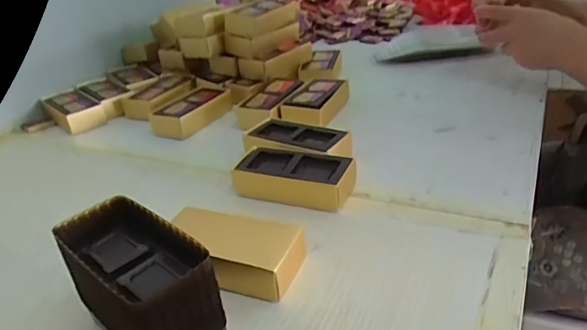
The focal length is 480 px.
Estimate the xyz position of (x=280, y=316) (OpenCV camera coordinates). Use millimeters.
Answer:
(-10, 111, 354)

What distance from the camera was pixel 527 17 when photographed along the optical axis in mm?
636

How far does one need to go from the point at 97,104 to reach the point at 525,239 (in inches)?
23.27

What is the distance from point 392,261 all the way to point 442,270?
0.124 feet

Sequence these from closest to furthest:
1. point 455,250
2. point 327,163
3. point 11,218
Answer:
point 455,250, point 327,163, point 11,218

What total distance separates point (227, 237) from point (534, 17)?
504mm

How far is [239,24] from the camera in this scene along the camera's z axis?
27.21 inches

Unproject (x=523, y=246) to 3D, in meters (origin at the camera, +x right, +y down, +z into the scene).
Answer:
(0.188, 0.066, 0.395)

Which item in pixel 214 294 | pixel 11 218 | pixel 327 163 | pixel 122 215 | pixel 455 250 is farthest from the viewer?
pixel 11 218

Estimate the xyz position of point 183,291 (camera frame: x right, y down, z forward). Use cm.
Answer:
(-6.3, 7.2, 27.7)

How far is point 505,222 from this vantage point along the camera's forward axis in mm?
419

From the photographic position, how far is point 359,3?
1222 millimetres

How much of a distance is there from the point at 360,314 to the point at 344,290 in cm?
2.5

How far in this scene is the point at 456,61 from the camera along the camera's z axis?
0.80 m

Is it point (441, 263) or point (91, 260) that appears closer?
point (91, 260)

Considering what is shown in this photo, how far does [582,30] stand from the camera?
595 mm

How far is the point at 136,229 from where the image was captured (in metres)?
0.35

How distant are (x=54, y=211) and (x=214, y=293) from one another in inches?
13.08

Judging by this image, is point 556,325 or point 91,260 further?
point 556,325

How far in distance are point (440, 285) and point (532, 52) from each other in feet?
1.18

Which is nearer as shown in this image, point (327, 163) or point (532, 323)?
point (327, 163)

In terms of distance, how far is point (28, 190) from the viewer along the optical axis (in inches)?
23.07

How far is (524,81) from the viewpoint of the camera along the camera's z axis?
695 mm
